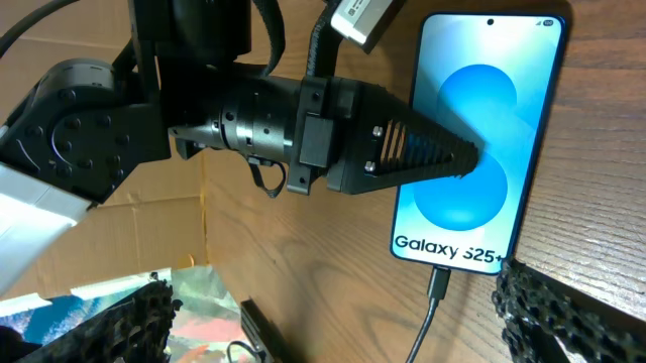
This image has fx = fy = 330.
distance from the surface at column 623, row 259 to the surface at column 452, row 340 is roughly 0.133 metres
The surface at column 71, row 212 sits 0.184 metres from the camera.
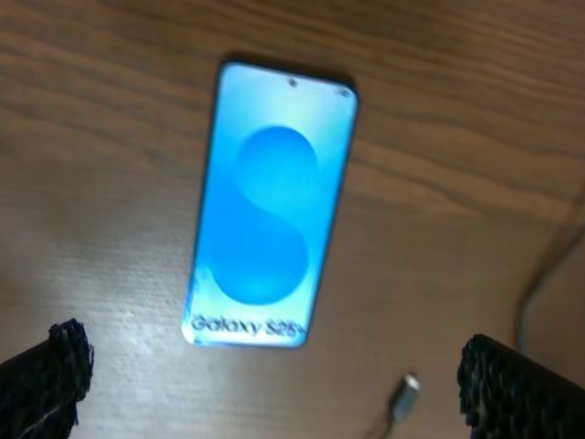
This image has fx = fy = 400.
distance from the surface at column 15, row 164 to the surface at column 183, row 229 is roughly 0.088 metres
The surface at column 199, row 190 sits 0.213 metres from the camera.
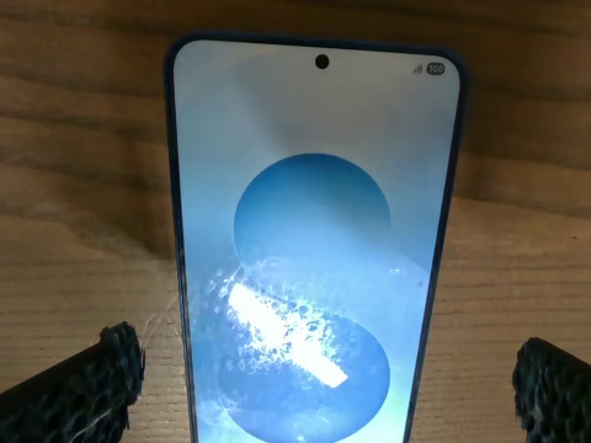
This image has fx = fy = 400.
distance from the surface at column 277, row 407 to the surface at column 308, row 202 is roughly 0.071 metres
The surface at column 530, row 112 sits 0.109 metres from the camera.
